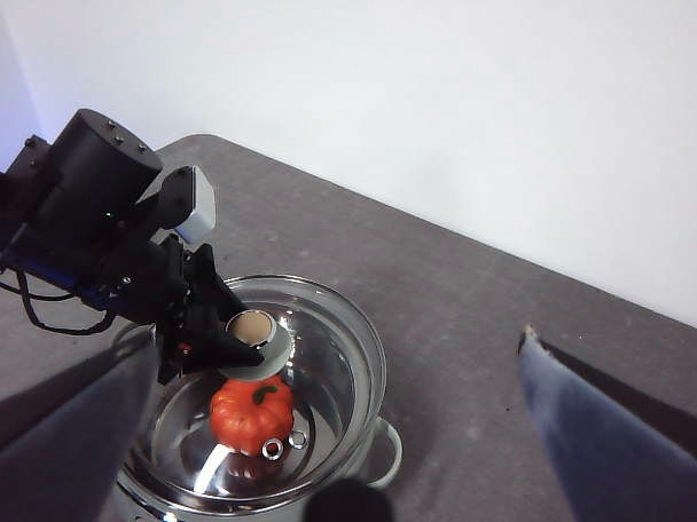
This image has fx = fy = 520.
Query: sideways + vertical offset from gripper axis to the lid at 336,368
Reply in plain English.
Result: In the tool frame, pointing the fingers straight at the lid at 336,368 calls for a shift of 0.1in left and 9.8in down.
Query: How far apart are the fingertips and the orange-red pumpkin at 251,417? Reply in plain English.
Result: The separation between the fingertips and the orange-red pumpkin at 251,417 measures 15.1in.
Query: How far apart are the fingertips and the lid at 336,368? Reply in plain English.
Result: The separation between the fingertips and the lid at 336,368 measures 16.9in.
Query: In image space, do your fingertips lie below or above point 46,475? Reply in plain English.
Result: The fingertips appear above point 46,475 in the 2D image.
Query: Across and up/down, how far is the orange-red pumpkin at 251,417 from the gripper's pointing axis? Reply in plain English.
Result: The sideways and vertical offset from the gripper's axis to the orange-red pumpkin at 251,417 is 3.2in left and 10.0in down.
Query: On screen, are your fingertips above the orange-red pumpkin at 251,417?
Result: Yes.
